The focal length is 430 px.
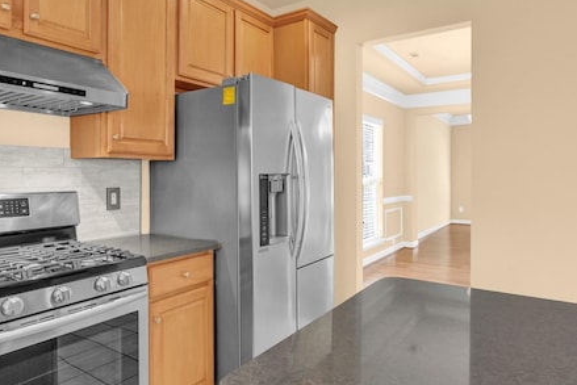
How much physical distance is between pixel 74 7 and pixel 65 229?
43.1 inches

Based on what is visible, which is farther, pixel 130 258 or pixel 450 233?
pixel 450 233

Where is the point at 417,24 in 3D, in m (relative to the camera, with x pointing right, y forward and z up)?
(0.94, 3.15, 1.24)

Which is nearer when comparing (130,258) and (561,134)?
(130,258)

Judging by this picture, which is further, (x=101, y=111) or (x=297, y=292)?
(x=297, y=292)

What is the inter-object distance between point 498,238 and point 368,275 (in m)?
2.83

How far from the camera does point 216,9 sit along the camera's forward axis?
273 cm

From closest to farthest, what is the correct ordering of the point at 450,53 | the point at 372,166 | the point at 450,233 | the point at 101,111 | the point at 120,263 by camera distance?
the point at 120,263, the point at 101,111, the point at 450,53, the point at 372,166, the point at 450,233

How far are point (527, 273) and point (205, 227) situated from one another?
2.05 m

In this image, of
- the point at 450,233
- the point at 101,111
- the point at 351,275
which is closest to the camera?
the point at 101,111

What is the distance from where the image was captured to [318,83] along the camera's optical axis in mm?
3304

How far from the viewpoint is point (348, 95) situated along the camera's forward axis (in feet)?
11.4

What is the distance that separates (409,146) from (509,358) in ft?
23.6

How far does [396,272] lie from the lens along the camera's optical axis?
5.70 meters

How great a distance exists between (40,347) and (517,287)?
2.70 m

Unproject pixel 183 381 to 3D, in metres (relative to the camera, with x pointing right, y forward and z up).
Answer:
(-0.54, 2.17, -0.96)

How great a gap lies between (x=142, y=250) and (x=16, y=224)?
59 centimetres

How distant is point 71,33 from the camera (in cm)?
193

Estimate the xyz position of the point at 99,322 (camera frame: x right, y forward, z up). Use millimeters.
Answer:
(-751, 1671, -514)

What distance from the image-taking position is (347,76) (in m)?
3.48

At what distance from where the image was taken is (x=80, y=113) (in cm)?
217

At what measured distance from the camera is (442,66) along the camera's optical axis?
5.97 metres

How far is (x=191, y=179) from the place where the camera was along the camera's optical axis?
2469 mm
